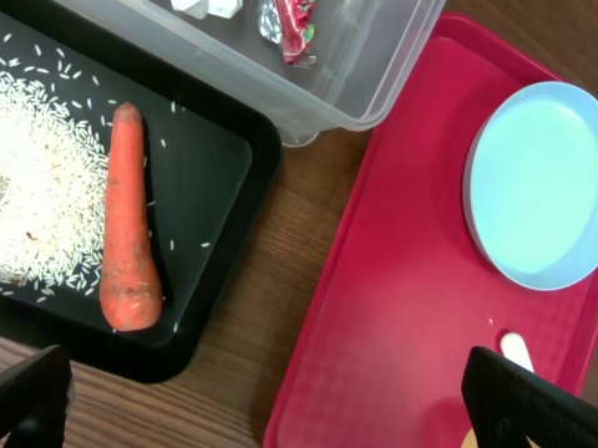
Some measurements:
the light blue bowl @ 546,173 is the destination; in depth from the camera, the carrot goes farther
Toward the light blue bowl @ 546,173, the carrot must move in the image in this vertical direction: up.
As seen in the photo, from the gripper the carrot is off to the left.
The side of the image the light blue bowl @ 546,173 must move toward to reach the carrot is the left.
